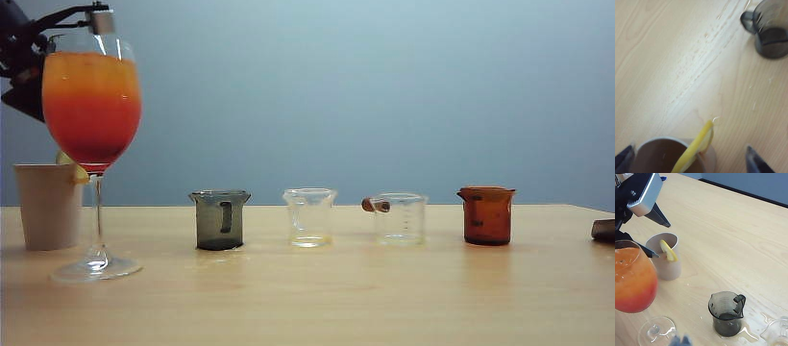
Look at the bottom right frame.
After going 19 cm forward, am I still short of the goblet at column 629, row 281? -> No.
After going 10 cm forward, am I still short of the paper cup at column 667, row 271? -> Yes.
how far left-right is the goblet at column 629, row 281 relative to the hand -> Left: 8.4 cm.
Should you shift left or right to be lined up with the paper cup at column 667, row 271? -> Left.
